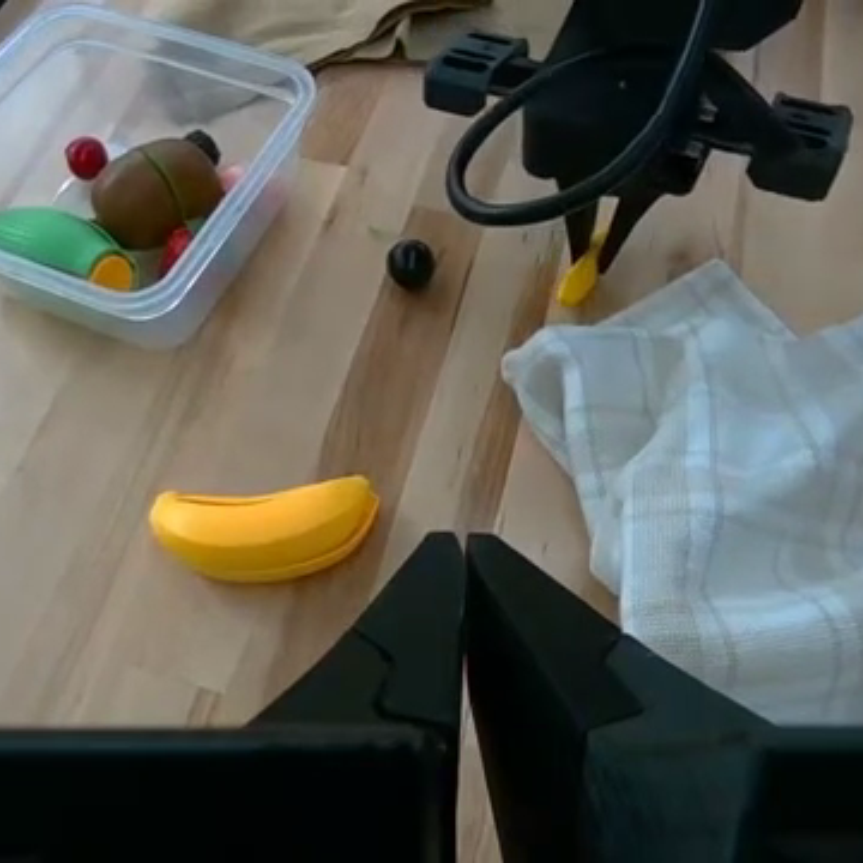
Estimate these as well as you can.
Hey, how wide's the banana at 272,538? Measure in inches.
Approx. 1.4 inches
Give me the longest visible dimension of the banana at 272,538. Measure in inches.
Approx. 3.5 inches
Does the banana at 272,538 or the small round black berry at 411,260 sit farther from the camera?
The small round black berry
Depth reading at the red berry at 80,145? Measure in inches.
Approx. 17.0 inches
